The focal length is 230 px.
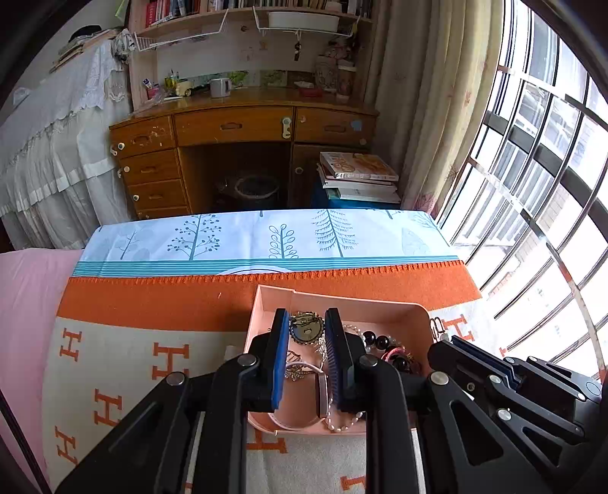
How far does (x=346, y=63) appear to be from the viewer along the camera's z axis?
35.31 inches

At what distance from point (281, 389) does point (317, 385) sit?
132mm

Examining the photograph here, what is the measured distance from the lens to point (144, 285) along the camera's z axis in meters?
0.256

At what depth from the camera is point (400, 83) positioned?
0.646 meters

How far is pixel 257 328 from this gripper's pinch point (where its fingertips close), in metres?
0.105

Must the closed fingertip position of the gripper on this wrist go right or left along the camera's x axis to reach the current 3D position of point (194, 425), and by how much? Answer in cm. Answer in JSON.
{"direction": "left", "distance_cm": 3.5}

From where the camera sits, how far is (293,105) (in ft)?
2.460

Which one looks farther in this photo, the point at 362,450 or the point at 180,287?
the point at 180,287

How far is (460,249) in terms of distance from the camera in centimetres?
76.0

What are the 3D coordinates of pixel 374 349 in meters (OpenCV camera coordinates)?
(0.076, 0.096, 0.223)

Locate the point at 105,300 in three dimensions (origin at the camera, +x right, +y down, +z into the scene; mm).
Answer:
(-269, 58, 230)

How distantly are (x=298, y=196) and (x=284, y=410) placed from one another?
97.9cm

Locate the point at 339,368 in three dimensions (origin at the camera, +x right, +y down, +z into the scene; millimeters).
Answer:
(13, 40, 77)

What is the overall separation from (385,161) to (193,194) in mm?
906

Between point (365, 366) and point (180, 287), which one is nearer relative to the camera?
point (365, 366)

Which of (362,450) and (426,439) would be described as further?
(362,450)

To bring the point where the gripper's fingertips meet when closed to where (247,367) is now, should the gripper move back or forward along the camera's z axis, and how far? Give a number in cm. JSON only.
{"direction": "back", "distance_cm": 5.7}

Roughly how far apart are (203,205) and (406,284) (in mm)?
1156

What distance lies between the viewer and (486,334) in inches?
9.50

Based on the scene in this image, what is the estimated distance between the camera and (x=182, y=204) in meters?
1.019

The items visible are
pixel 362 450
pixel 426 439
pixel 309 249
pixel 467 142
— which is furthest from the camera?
pixel 467 142

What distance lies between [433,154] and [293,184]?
638 millimetres

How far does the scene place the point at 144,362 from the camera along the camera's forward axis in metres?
0.192

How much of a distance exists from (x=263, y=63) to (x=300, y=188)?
81.0cm

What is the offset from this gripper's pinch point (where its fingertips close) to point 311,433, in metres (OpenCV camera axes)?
(0.007, 0.095, 0.006)

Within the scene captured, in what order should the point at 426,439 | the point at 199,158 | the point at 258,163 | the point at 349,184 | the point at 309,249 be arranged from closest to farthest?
the point at 426,439
the point at 309,249
the point at 349,184
the point at 199,158
the point at 258,163

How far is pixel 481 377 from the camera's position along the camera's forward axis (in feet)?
0.260
